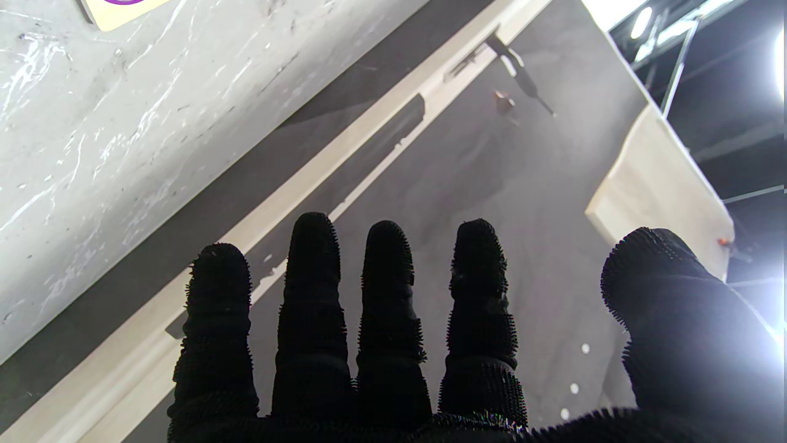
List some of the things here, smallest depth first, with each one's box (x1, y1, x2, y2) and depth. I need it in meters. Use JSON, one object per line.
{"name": "light wooden board", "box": [0, 0, 550, 443], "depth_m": 0.385}
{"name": "light wooden board", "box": [585, 103, 734, 280], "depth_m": 0.947}

